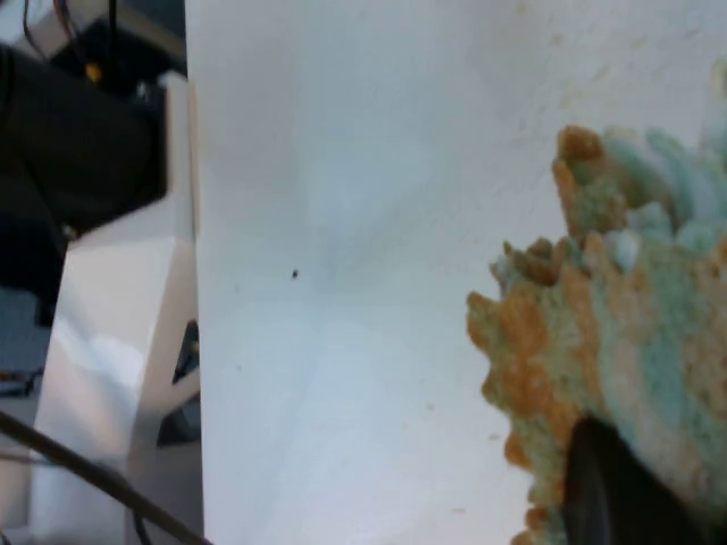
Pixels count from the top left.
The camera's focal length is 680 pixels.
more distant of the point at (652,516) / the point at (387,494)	The point at (387,494).
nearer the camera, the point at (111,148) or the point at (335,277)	The point at (335,277).
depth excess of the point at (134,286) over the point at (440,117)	91 mm.
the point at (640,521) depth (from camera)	83 mm.
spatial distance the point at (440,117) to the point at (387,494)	149 mm.
